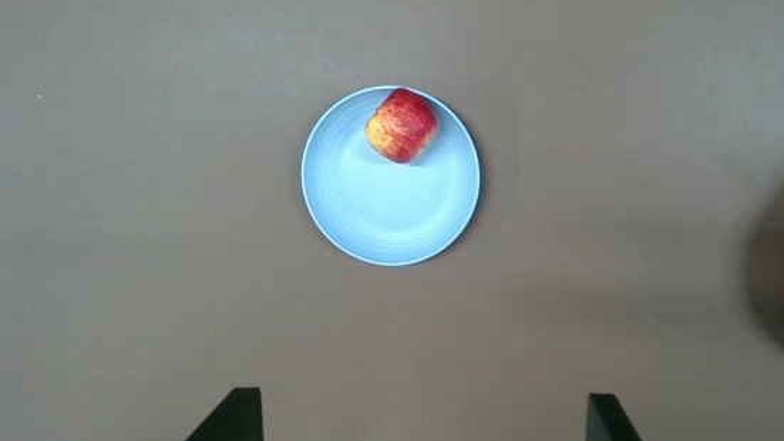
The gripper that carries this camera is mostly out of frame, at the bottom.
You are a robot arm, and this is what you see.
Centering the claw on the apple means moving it 2 inches to the left and 4 inches up.
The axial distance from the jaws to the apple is 16 inches.
